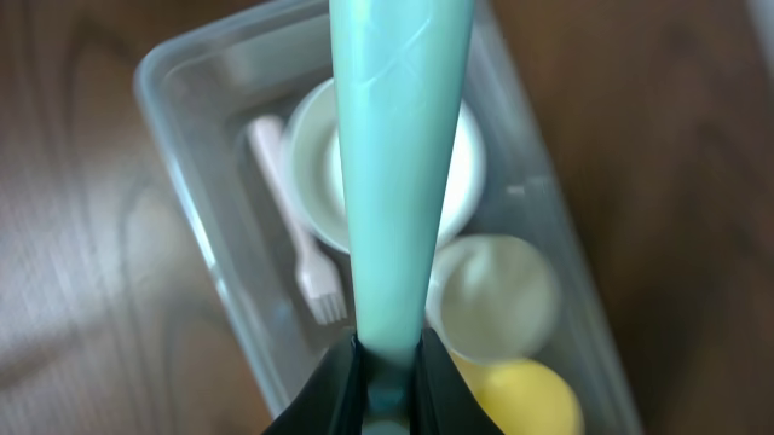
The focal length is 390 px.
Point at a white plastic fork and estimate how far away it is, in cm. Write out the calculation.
Pixel: (318, 279)
Opposite edges: (258, 119), (333, 320)
Size in the image = sqrt((333 - 258)^2 + (320 - 119)^2) = 215 px
True size: about 16.3 cm
Distance = focal length * true size / size in the image = 390 * 16.3 / 215 = 29.6 cm
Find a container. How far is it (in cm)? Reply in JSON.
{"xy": [235, 71], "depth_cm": 29.4}
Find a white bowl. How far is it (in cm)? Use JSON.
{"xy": [312, 161], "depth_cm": 24.6}
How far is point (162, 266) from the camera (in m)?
0.284
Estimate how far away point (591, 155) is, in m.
0.338
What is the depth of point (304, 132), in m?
0.240
